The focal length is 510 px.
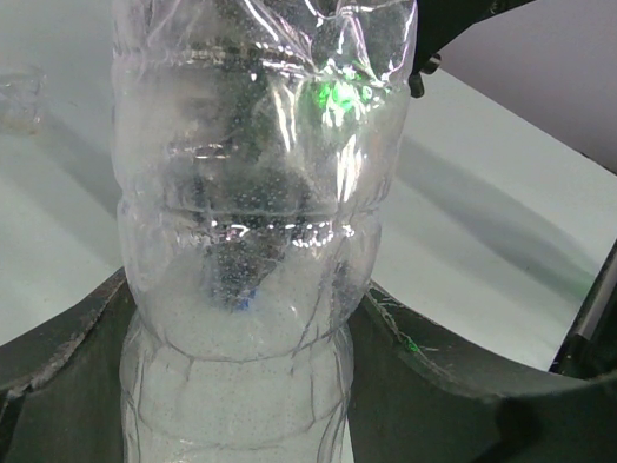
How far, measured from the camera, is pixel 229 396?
0.095m

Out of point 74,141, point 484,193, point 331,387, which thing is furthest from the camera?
point 484,193

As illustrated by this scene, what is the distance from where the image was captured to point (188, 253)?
8.6 centimetres

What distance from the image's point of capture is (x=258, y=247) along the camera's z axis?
0.285 ft

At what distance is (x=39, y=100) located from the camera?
1.388 ft

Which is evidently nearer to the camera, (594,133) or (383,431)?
(383,431)

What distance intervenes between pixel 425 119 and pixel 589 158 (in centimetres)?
28.2

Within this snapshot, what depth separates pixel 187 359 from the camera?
0.093 meters

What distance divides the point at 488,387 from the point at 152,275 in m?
0.057

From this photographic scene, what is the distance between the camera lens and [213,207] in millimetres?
84

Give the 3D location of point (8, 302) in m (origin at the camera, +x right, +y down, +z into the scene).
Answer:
(-0.203, 0.048, 0.322)

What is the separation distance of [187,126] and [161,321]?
0.036 meters

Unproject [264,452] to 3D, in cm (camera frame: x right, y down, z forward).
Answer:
(-0.9, 4.4, 10.1)

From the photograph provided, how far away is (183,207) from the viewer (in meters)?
0.084

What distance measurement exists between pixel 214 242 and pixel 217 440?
41 mm

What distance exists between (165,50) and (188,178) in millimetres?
21

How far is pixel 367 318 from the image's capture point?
4.19 inches

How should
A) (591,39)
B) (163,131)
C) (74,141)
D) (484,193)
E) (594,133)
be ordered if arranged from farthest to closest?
1. (594,133)
2. (591,39)
3. (484,193)
4. (74,141)
5. (163,131)

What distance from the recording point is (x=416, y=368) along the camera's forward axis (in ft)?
0.257

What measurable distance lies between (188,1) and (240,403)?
7.2 centimetres

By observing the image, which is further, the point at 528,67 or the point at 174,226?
the point at 528,67

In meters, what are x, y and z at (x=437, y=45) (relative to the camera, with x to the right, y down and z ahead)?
(0.050, -0.074, 0.205)

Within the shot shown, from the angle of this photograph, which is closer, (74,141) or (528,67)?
(74,141)
